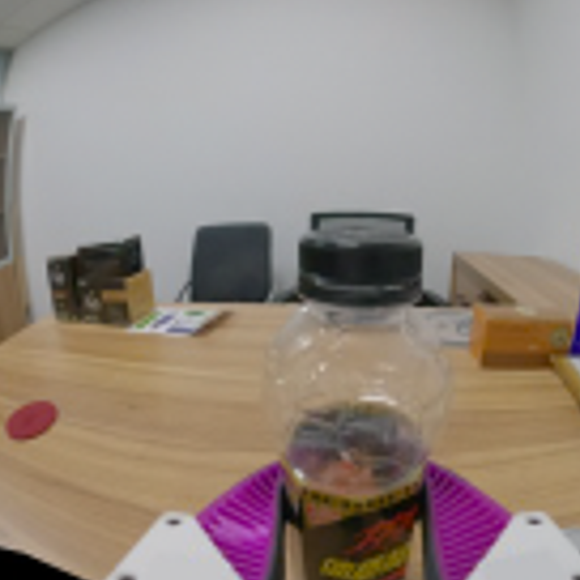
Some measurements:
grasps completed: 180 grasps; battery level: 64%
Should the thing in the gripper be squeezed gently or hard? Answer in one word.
Gently
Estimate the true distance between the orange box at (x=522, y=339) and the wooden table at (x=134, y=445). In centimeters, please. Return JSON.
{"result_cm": 52.3}
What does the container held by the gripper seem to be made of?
Clear plastic
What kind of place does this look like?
It looks like an office or meeting room with chairs and white walls.
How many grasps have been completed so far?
180 grasps
